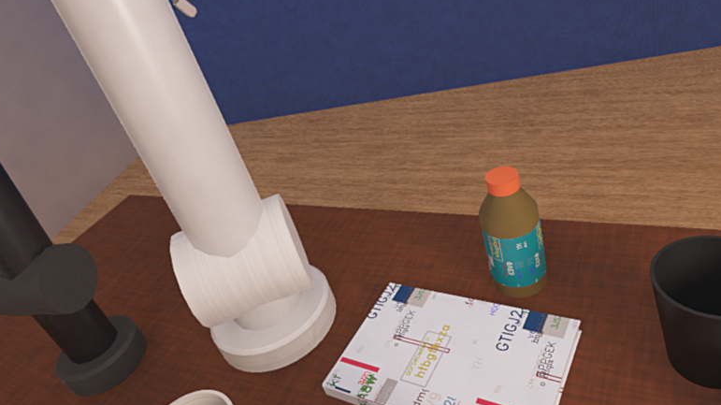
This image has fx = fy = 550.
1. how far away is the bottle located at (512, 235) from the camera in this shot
51.0 centimeters
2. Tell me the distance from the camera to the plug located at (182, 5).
88.5 centimeters
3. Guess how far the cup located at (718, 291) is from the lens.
44.2 centimeters
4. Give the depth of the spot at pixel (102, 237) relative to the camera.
92.5 centimeters
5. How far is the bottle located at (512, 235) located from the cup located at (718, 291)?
16.9 centimeters
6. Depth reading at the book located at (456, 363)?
49.5 centimeters
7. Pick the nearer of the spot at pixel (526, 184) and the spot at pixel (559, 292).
the spot at pixel (559, 292)
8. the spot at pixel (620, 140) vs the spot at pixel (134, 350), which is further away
the spot at pixel (620, 140)
